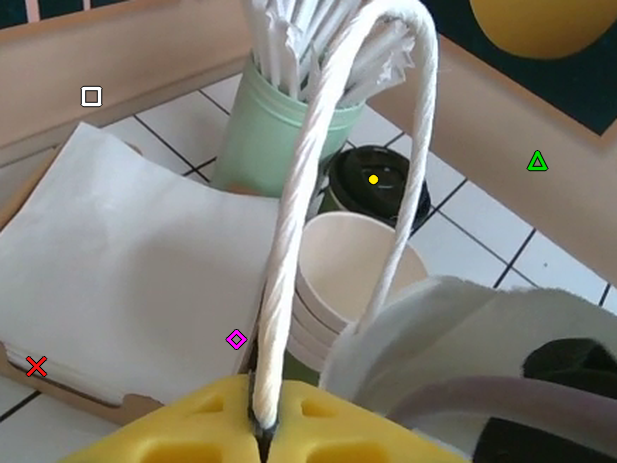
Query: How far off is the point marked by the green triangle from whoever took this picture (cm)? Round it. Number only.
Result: 73
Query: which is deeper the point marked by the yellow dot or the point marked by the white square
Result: point marked by the white square
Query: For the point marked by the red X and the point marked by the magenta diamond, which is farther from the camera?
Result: point marked by the magenta diamond
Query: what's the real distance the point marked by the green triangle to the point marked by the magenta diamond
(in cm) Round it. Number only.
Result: 50
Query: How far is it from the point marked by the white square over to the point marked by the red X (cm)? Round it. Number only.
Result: 32
